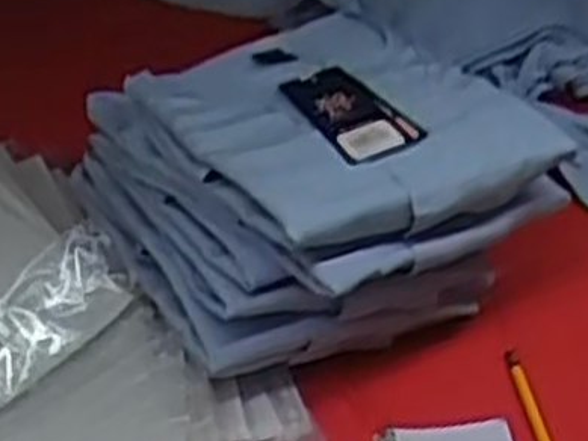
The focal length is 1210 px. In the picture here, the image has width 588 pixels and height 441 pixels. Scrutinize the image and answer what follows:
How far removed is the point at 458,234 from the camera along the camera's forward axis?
2.515 feet

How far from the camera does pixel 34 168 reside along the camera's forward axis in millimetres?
973

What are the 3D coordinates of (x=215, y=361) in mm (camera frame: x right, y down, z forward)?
(-51, 92, 778)

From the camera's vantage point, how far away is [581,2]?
115.3 centimetres

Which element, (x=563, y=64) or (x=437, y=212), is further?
(x=563, y=64)

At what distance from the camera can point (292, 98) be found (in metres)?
0.824

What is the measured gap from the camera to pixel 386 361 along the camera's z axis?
0.848m

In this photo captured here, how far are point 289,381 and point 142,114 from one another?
215mm

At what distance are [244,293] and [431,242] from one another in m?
0.121

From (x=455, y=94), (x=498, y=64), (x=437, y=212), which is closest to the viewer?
(x=437, y=212)

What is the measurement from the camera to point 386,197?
0.721 meters

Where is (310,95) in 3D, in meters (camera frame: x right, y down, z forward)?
(0.011, -0.085, 0.823)

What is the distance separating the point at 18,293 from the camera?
798 millimetres

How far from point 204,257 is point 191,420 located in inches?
4.20

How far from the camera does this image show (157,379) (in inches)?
30.32

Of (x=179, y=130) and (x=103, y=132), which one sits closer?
(x=179, y=130)

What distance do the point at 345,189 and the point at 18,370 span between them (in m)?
0.251

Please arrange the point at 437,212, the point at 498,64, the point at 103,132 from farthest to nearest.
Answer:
1. the point at 498,64
2. the point at 103,132
3. the point at 437,212

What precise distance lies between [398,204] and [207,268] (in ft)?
0.447

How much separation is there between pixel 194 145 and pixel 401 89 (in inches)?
5.70

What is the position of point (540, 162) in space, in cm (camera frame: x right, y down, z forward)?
(15.6, -3.7, 76.9)

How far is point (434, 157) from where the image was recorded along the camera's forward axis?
0.749 metres

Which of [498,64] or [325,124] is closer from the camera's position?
[325,124]
